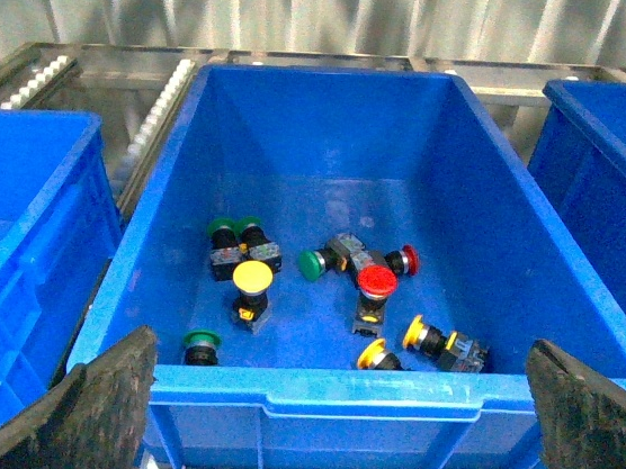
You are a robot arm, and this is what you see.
Input: What depth does the camera see the red button at 375,280 at? (in mm)
Output: Roughly 443 millimetres.
Input: Is the point at 225,110 nearer to the point the photo was taken from than the point at 354,379?
Output: No.
Input: Depth estimate for the point at 107,228, please. (in mm)
Output: Roughly 503 millimetres.
Input: Which is at less depth: the point at 283,359 or the point at 600,381?
Output: The point at 600,381.
